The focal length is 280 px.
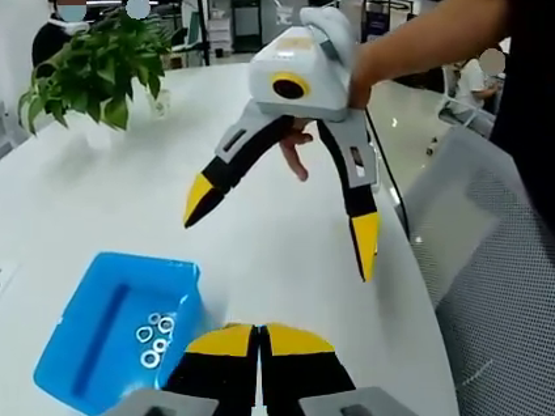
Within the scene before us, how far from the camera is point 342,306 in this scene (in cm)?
27.4

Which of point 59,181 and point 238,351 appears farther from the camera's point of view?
point 59,181

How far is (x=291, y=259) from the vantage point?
1.074 ft

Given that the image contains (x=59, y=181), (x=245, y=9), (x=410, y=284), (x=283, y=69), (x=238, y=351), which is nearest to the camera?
(x=238, y=351)

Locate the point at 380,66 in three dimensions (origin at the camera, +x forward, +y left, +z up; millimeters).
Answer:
(245, -109, 145)

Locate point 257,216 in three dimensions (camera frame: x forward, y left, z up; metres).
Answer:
(0.391, 0.029, -0.012)

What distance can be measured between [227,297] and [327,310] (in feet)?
0.353

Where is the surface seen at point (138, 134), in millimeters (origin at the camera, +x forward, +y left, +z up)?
(658, 373, 199)

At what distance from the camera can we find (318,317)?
0.869 ft

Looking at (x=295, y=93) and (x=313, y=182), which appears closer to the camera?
(x=295, y=93)

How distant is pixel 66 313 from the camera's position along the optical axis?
189 millimetres

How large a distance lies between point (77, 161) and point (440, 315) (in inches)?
30.92

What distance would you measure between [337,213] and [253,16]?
636.0 cm

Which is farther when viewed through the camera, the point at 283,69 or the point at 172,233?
the point at 172,233

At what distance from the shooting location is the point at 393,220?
38.1 cm

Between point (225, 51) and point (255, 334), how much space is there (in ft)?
21.750

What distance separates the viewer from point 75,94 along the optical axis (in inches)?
16.70

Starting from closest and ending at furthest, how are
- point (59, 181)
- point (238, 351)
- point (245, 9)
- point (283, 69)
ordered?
point (238, 351), point (283, 69), point (59, 181), point (245, 9)

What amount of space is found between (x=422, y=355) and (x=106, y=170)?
626mm

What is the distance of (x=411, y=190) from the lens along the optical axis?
38.4cm

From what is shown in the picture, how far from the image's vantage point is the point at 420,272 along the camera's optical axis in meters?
0.304

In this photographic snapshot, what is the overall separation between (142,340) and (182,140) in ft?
1.604

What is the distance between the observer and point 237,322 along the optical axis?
0.848 feet
